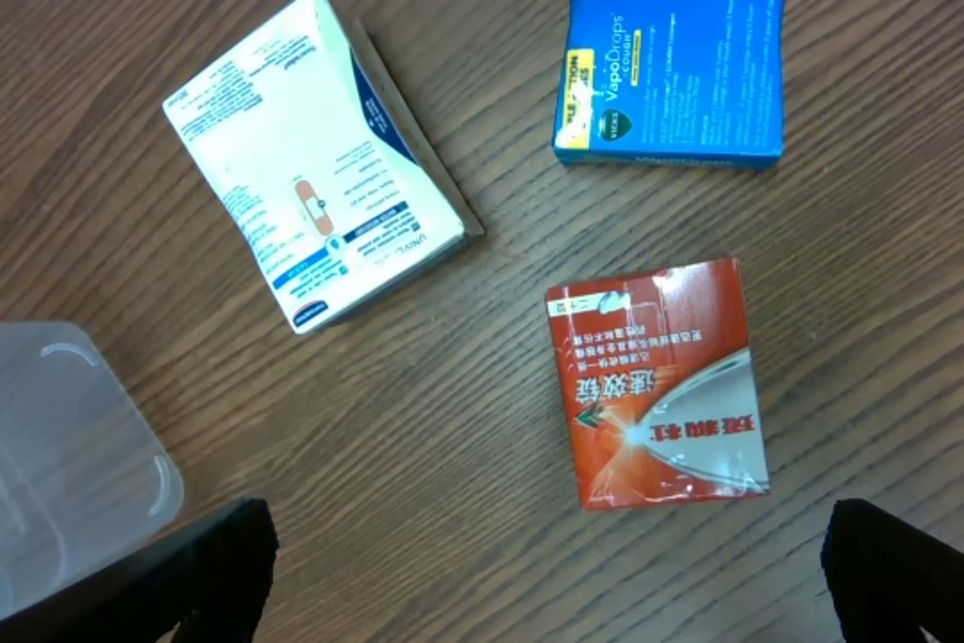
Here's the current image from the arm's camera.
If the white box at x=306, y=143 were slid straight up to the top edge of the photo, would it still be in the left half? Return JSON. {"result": "yes"}
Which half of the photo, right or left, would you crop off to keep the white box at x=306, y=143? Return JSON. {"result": "right"}
